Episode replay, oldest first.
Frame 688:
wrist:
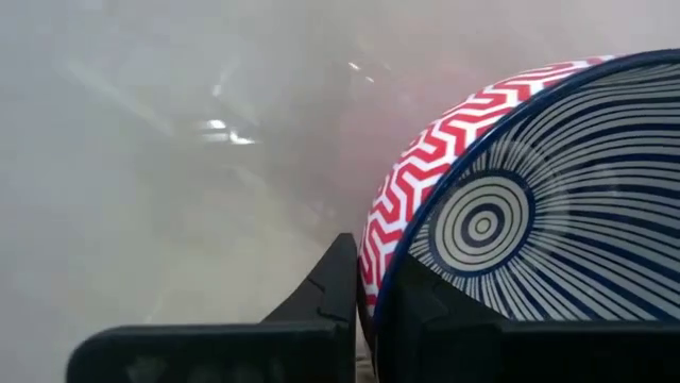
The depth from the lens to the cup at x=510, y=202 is 12.5 centimetres.
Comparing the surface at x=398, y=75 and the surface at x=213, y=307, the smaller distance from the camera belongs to the surface at x=398, y=75.
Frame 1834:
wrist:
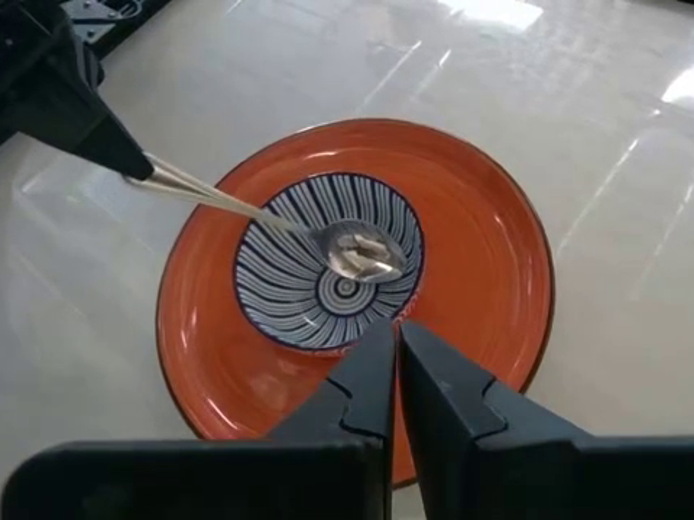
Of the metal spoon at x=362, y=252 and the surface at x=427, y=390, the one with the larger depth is the metal spoon at x=362, y=252.
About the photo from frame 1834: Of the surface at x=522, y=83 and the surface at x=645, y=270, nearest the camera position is the surface at x=645, y=270.
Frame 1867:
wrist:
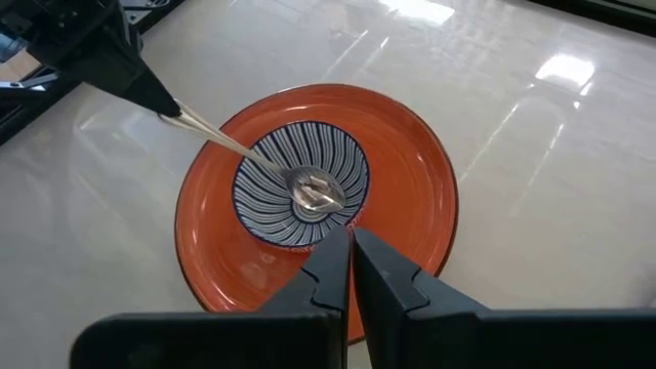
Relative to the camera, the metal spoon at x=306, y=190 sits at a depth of 32.9 centimetres.
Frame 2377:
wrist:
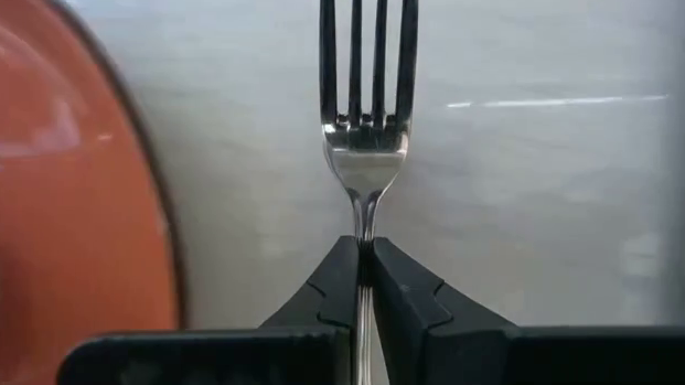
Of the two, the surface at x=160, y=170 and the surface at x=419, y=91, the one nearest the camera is the surface at x=419, y=91.
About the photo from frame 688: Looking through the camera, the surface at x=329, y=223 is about 13.8 centimetres away.
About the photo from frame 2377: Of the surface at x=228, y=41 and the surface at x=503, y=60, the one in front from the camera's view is the surface at x=503, y=60.
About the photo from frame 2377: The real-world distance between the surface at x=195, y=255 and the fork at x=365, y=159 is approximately 8.1 centimetres.
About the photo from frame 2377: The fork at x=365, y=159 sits 10.2 centimetres from the camera.
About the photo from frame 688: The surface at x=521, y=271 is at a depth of 13.2 centimetres.
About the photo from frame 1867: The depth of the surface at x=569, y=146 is 32.4 centimetres.
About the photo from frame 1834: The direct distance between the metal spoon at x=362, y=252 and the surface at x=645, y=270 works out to 18.7 centimetres.
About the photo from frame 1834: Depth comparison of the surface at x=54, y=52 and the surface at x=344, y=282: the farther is the surface at x=344, y=282.
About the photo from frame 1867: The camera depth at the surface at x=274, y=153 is 32.6 centimetres.
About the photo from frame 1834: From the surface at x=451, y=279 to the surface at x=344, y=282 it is 7.3 centimetres.
